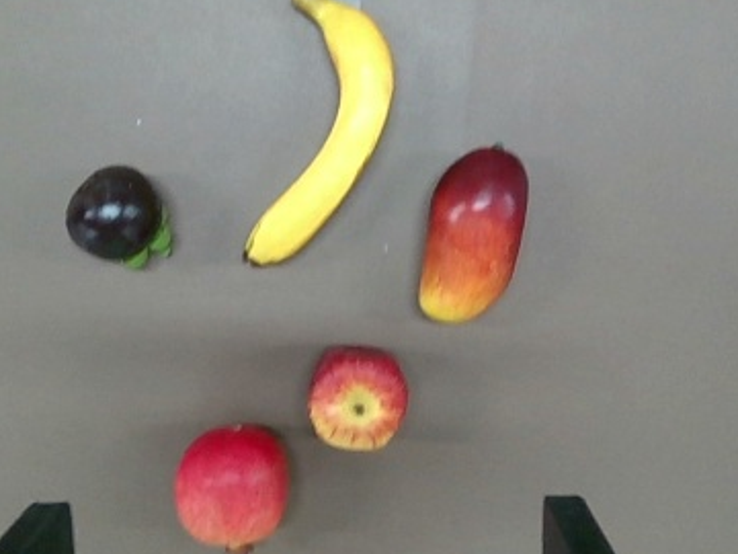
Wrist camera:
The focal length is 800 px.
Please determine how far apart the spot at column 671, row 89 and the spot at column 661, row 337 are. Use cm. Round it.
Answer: 18
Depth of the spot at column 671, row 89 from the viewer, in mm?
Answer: 551
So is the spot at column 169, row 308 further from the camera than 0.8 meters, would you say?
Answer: no
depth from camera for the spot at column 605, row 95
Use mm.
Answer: 550
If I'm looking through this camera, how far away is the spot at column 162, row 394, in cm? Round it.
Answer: 57
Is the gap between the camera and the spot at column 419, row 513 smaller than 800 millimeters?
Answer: yes
